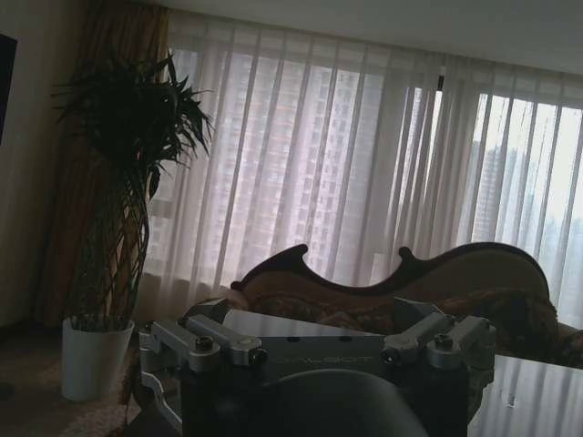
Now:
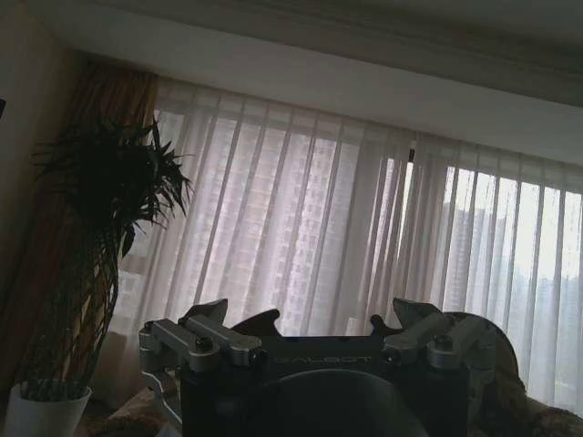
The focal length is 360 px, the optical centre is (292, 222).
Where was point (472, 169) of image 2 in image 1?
[507, 95]
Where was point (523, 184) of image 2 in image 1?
[564, 109]
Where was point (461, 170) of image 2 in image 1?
[494, 96]
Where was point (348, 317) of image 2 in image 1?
[374, 253]
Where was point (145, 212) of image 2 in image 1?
[168, 152]
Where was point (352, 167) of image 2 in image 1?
[377, 98]
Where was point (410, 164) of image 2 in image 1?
[439, 92]
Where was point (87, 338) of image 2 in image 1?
[125, 275]
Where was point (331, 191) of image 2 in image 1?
[355, 124]
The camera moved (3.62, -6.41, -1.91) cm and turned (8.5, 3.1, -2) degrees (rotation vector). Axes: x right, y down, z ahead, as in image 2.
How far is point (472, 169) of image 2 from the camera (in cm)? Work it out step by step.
Match in image 1: (507, 95)
Lens distortion: small
Corrected for the turn = (507, 95) rotated by (-8.5, -3.1, 2) degrees = (477, 162)
Shift in y = 162 - 169 = -7 px, too small to triangulate
Estimated depth ~ 275.6 cm
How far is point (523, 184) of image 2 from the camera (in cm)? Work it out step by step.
Match in image 1: (564, 109)
Lens distortion: small
Corrected for the turn = (564, 109) rotated by (-8.5, -3.1, 2) degrees = (529, 177)
Shift in y = 177 - 184 = -7 px, too small to triangulate
Estimated depth ~ 274.9 cm
